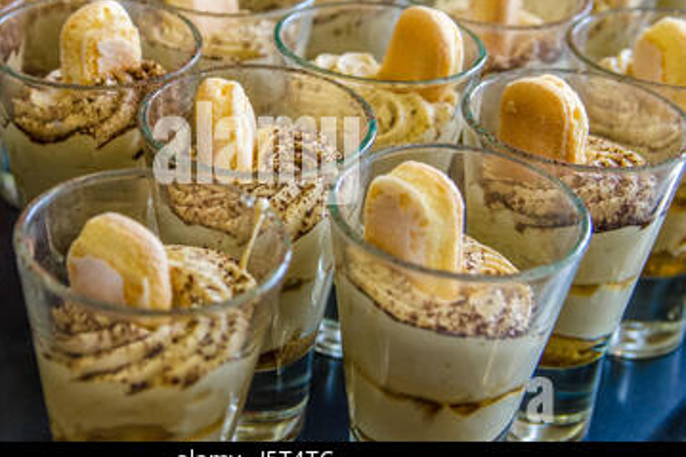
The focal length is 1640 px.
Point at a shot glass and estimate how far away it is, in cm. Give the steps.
Location: (281, 192)
Endpoints: (251, 65), (293, 436)
Size in pixels = sqrt((293 - 251)^2 + (436 - 65)^2) = 373 px
True size: about 9.3 cm
Depth = focal length * true size / size in pixels = 1640 * 9.3 / 373 = 40.9 cm
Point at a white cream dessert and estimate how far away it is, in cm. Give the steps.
Location: (283, 201)
Endpoints: (222, 79), (306, 350)
Size in pixels = sqrt((306 - 222)^2 + (350 - 79)^2) = 284 px
True size: about 6.9 cm
Depth = focal length * true size / size in pixels = 1640 * 6.9 / 284 = 39.8 cm
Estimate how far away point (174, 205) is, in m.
0.383
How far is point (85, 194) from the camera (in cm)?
37.2
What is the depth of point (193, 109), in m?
0.414
